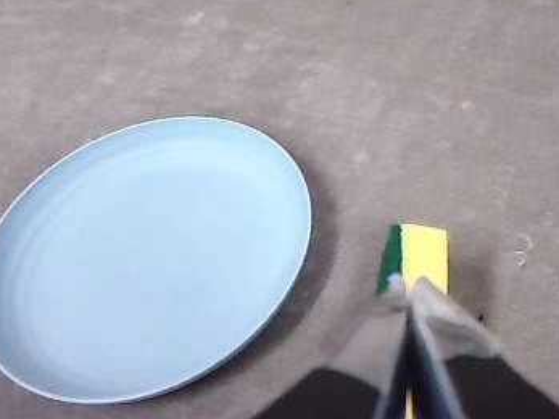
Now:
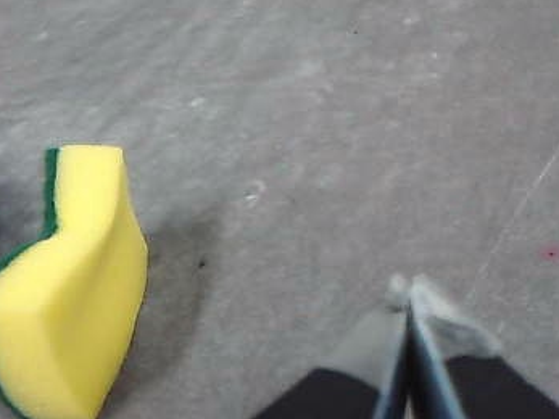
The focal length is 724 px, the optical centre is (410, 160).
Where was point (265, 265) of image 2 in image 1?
[534, 339]
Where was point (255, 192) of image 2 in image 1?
[523, 248]
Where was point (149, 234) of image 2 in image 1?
hidden
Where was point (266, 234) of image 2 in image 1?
[535, 304]
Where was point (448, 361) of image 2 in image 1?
on the gripper
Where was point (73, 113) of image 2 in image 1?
[353, 80]
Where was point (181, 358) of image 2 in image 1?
hidden
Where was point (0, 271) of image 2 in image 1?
hidden
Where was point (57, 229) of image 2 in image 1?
hidden
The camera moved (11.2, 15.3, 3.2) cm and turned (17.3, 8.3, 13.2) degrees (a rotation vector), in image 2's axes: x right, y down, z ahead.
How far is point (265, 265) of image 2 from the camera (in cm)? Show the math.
Match in image 1: (534, 339)
Lens distortion: small
With the camera's turn undone = (534, 339) rotated by (-17.3, -8.3, -13.2) degrees = (505, 564)
Disparity in y = 564 - 265 = 299 px
Pixels from centre = 564 - 160 = 404 px
Depth = (focal length * move down - pixels from centre * move ahead) / disparity = (724 * 15.3 - 404 * 3.2) / 299 = (11077.2 - 1292.8) / 299 = 9784.4 / 299 = 32.7 cm
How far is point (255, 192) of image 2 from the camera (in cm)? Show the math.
Match in image 1: (523, 248)
Lens distortion: small
With the camera's turn undone = (523, 248) rotated by (-17.3, -8.3, -13.2) degrees = (467, 462)
Disparity in y = 462 - 192 = 270 px
Pixels from centre = 462 - 160 = 302 px
Depth = (focal length * move down - pixels from centre * move ahead) / disparity = (724 * 15.3 - 302 * 3.2) / 270 = (11077.2 - 966.4) / 270 = 10110.8 / 270 = 37.4 cm
